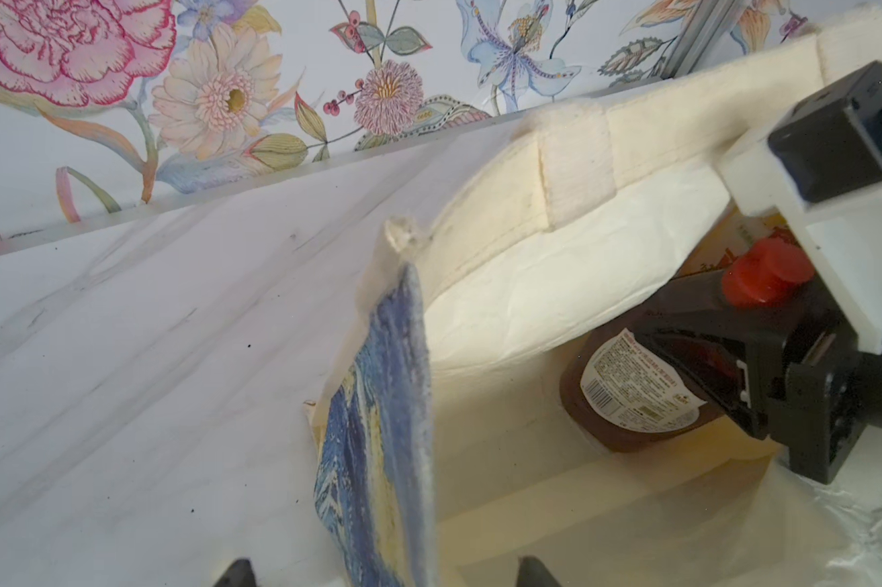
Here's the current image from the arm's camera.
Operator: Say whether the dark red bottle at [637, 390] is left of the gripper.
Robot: No
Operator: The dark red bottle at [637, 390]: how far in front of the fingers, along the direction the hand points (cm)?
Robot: 17.9 centimeters
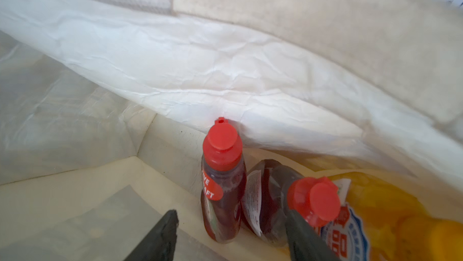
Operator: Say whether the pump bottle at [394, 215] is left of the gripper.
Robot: No
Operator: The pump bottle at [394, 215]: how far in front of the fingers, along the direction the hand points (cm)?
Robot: 1.3 centimeters
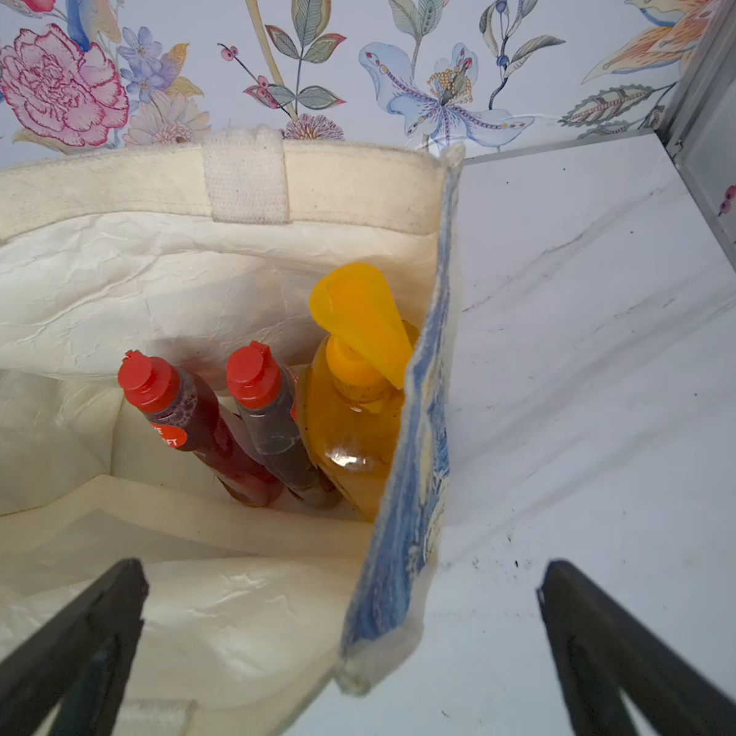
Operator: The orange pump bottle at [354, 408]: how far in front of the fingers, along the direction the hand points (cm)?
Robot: 11.5 centimeters
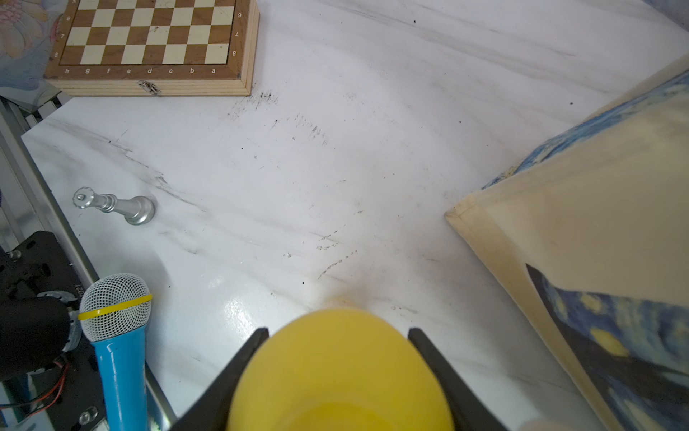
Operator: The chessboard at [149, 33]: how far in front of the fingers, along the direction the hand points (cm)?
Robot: 28.3 centimeters
